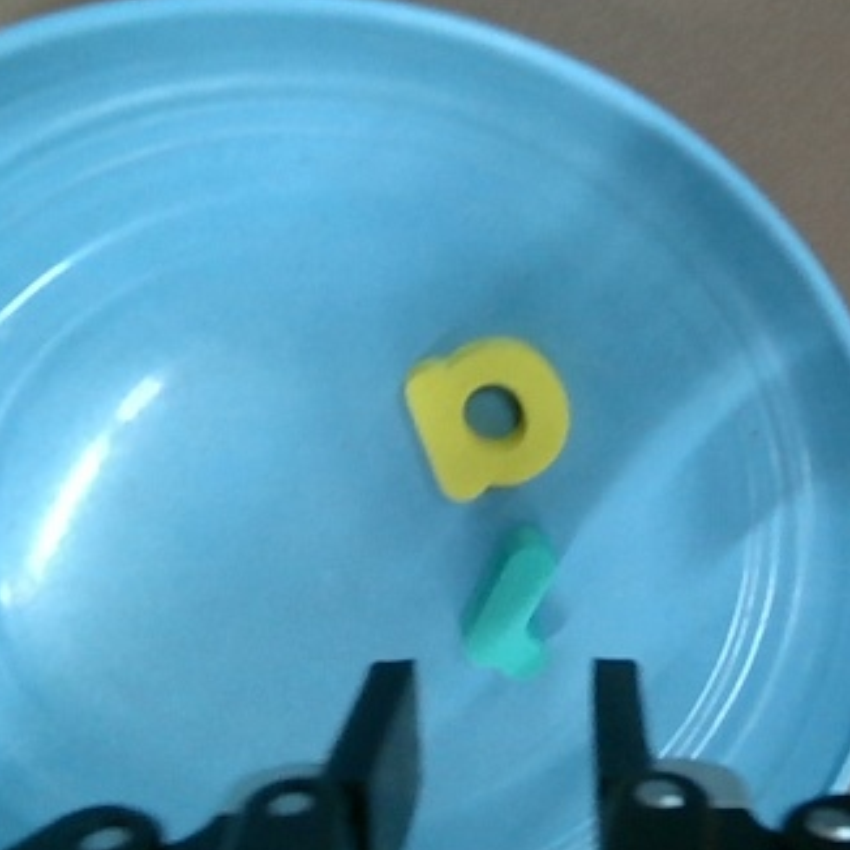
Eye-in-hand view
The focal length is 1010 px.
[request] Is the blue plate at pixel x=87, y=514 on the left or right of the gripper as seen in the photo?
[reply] left
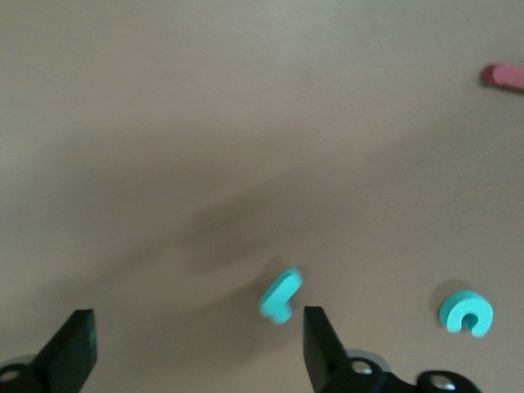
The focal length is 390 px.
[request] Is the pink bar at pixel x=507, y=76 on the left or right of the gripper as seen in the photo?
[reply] right
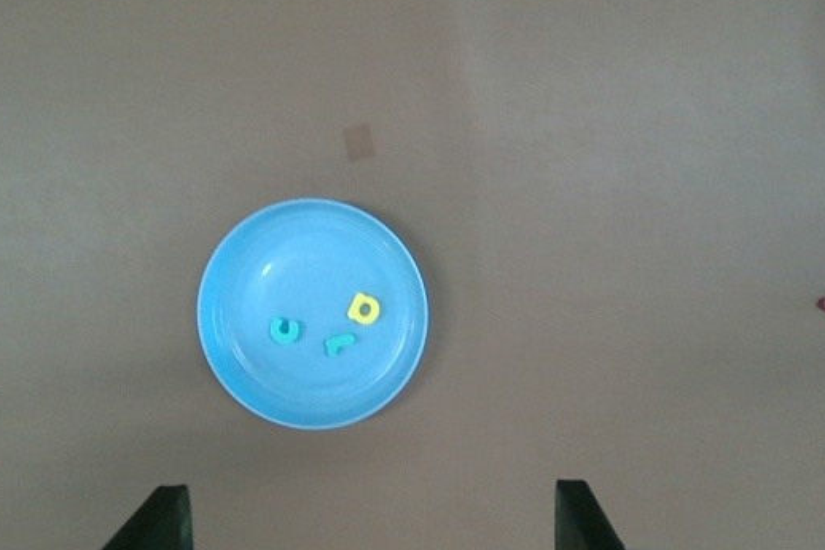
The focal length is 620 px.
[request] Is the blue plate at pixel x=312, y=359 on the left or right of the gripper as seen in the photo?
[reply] left
